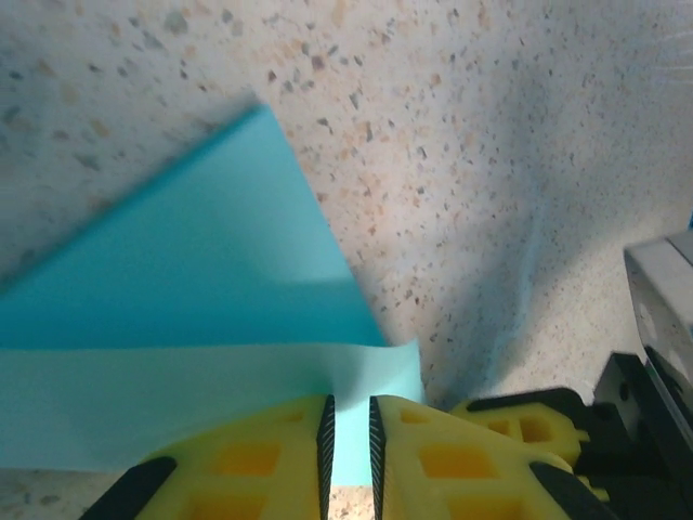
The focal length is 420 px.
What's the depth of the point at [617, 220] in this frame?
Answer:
Roughly 10.6 inches from the viewpoint.
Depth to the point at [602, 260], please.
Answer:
The point at [602, 260] sits about 10.6 inches away.
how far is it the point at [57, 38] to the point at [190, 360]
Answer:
It comes to 2.2 inches.
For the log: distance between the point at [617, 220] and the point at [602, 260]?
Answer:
It's about 1.1 inches.
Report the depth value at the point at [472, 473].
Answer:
Close to 2.8 inches.
